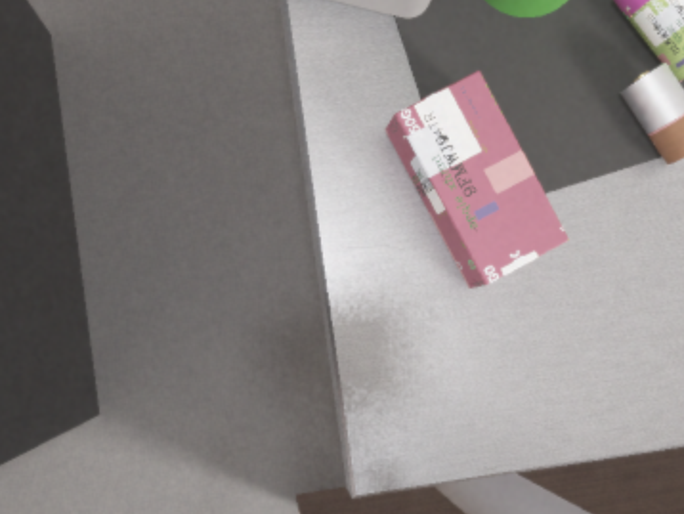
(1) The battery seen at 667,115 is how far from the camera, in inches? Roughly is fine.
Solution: 15
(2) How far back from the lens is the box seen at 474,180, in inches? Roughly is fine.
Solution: 14
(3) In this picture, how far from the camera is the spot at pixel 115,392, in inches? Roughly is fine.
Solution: 46
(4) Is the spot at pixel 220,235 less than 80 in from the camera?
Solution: Yes
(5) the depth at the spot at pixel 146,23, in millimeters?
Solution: 1264
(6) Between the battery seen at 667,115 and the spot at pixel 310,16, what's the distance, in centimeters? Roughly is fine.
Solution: 20
